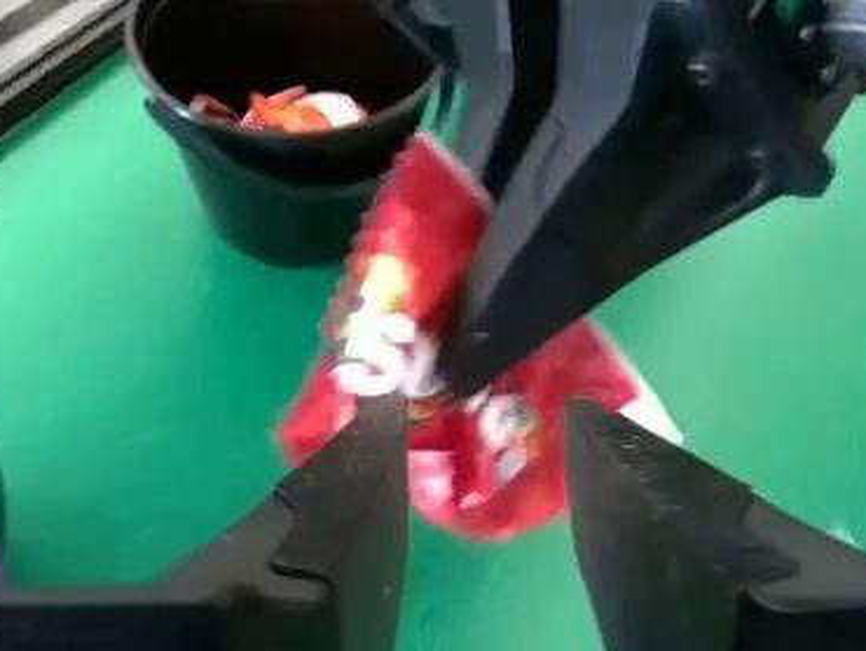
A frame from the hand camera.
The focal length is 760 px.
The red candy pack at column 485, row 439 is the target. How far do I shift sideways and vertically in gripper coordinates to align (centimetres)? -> right by 0.3; down by 2.3
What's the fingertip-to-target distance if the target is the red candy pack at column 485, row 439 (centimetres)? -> 4.2
